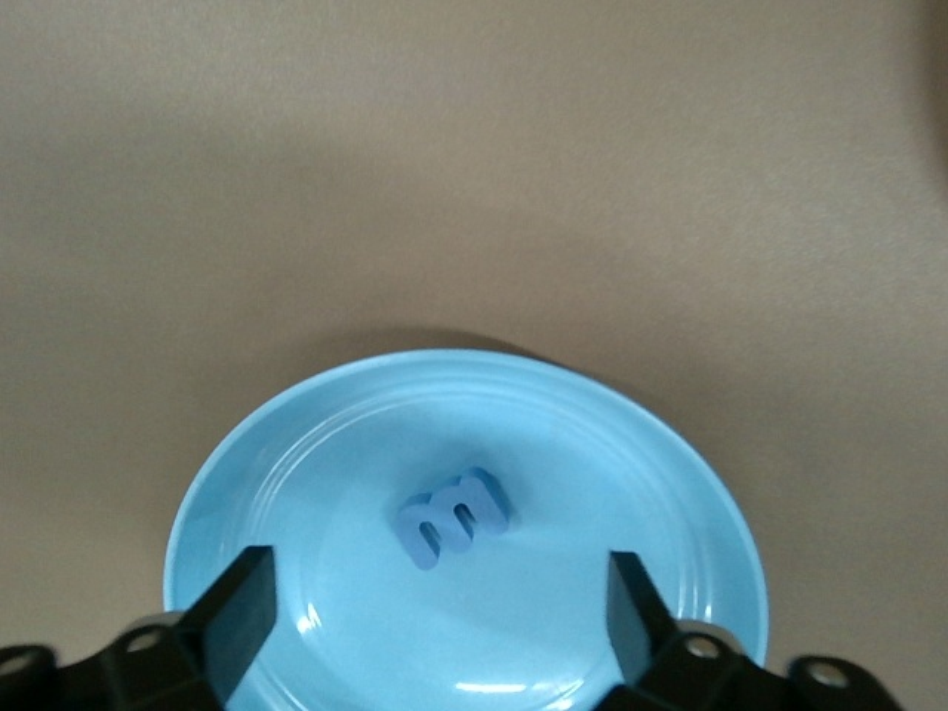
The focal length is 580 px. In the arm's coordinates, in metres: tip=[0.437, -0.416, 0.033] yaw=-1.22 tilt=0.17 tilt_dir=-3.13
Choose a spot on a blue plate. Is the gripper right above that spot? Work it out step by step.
Blue plate: at (296, 443)
Spot straight below the gripper: (451, 532)
Gap right in the image ≈ -0.049 m
Gap up in the image ≈ 0.032 m
Image right, in the arm's axes = (cos(yaw), sin(yaw)) = (cos(-1.22), sin(-1.22)) = (0.344, -0.939)
Image up, in the arm's axes = (-sin(yaw), cos(yaw)) = (0.939, 0.344)
Move = gap right × image right + gap up × image up = -0.049 × (0.344, -0.939) + 0.032 × (0.939, 0.344) = (0.013, 0.057) m
New position = tip + move = (0.437, -0.416) + (0.013, 0.057) = (0.450, -0.359) m
Length of the move = √(0.013² + 0.057²) = 0.058 m
Lined up (within 0.02 m)? 0.058 ≥ 0.02, so no
